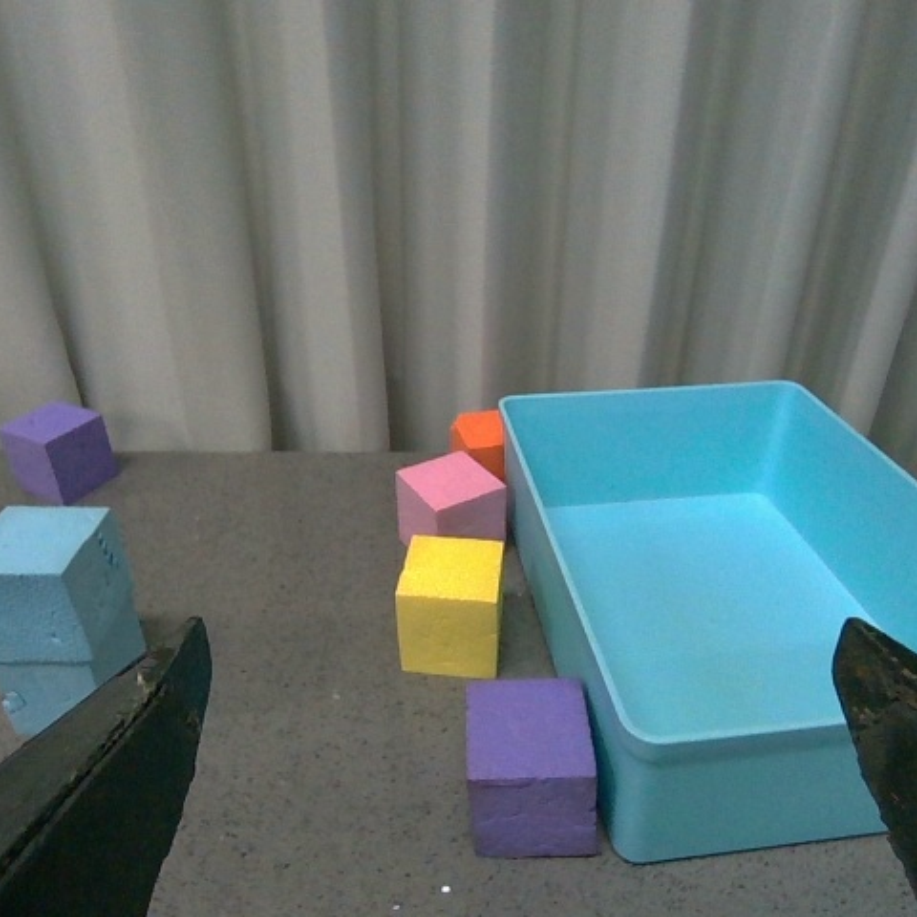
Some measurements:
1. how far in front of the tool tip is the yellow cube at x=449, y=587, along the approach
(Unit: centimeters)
approximately 27 cm
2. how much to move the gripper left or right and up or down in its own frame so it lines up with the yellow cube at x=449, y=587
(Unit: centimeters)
left 1 cm, down 21 cm
